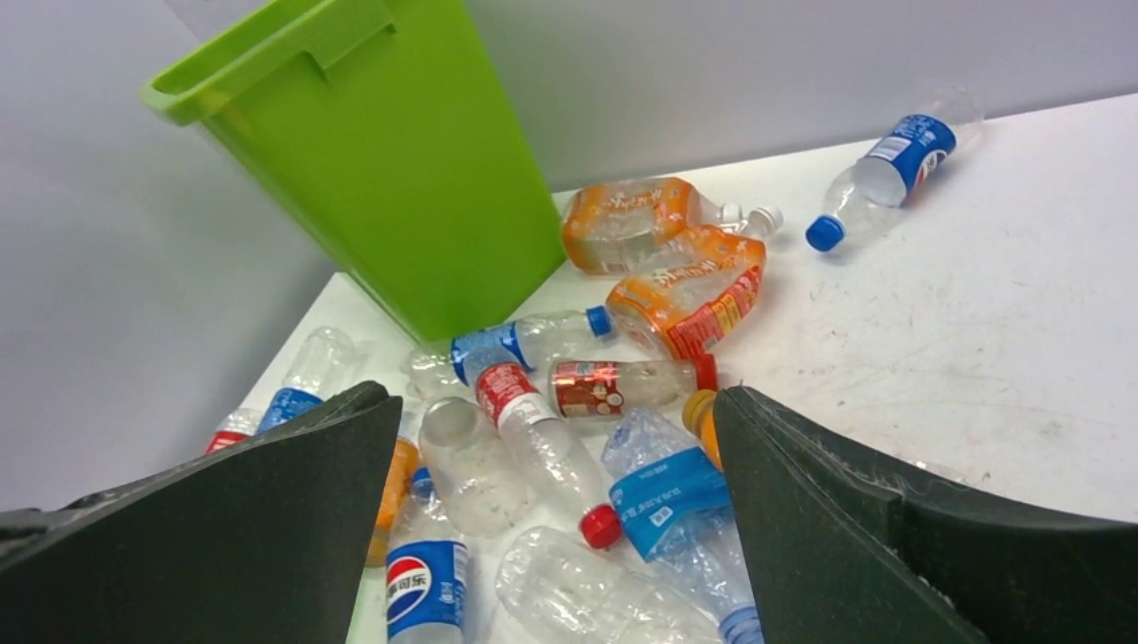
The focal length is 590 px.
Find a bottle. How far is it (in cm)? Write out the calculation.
Location: (428, 556)
Opposite edges: (388, 556), (467, 556)
Size in the image = 467 - 388 = 79 px
True size ≈ 6.5 cm
Depth = focal length · true size / size in the image = 590 · 6.5 / 79 = 48.5 cm
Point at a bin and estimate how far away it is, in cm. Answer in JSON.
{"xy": [345, 93], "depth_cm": 49.9}
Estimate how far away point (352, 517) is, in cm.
11.8
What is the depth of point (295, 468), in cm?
9.3
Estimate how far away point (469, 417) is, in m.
0.570
